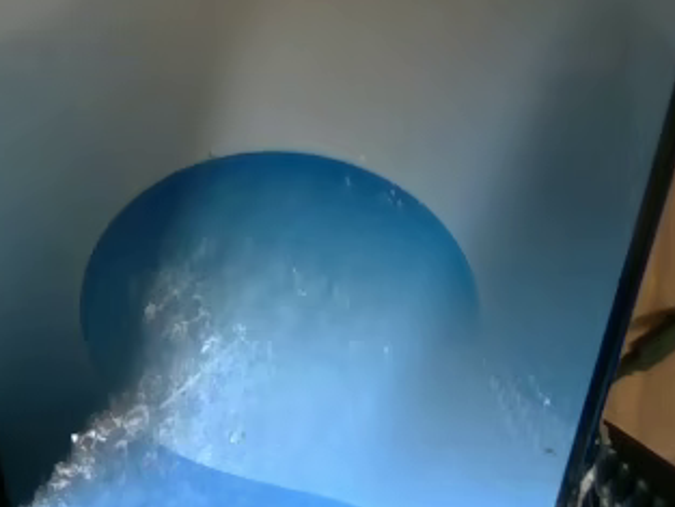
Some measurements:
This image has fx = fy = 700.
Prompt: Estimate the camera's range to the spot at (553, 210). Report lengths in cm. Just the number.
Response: 7.2

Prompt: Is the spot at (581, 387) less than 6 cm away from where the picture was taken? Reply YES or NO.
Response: NO.

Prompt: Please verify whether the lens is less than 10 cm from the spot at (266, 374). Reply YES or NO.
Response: YES.

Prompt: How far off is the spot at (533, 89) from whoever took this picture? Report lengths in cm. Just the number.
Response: 6.5

